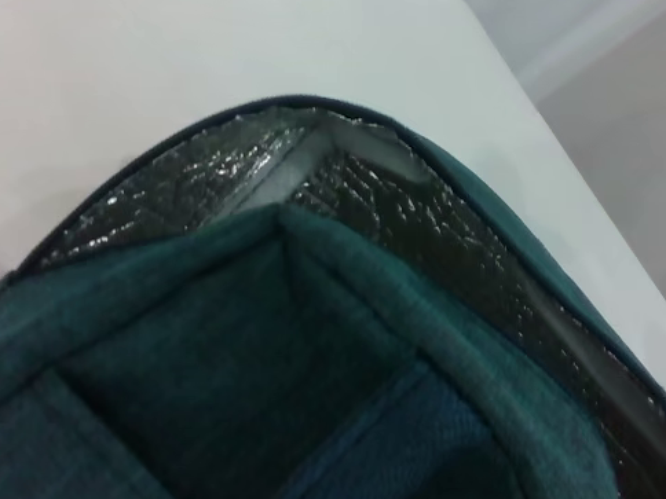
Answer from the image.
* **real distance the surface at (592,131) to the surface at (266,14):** 127.5 centimetres
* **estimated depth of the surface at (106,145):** 39.4 centimetres
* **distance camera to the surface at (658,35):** 158.7 centimetres
